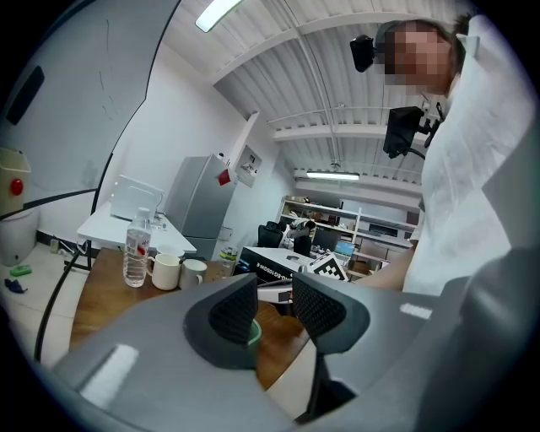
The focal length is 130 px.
What is the distance between the camera and the surface at column 299, row 101? Answer in a sentence.
Answer:
It's about 172 cm away.
What is the distance between the camera and the surface at column 289, row 314? Answer in a sentence.
Answer:
It's about 25 cm away.
What is the distance between the camera and the surface at column 353, row 245? Answer in a sentence.
Answer:
It's about 200 cm away.
